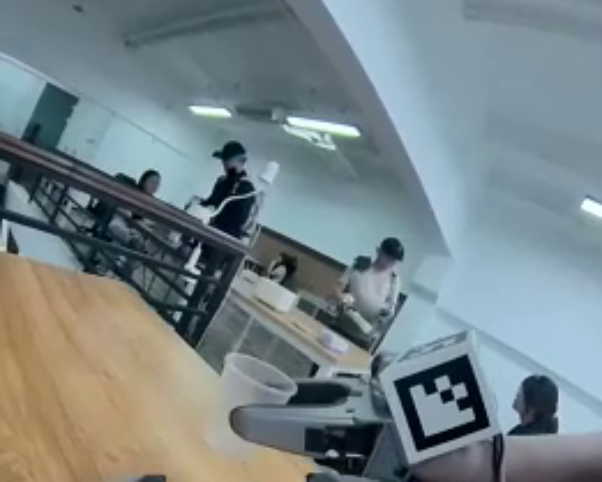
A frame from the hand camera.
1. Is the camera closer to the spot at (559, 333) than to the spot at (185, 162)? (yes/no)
Yes.
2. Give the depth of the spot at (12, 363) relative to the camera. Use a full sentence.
The spot at (12, 363) sits 0.32 m from the camera.
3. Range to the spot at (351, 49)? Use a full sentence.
From where the picture was taken, the spot at (351, 49) is about 1.74 m away.
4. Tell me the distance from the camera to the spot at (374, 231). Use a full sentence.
From the viewpoint of this photo, the spot at (374, 231) is 5.08 m away.
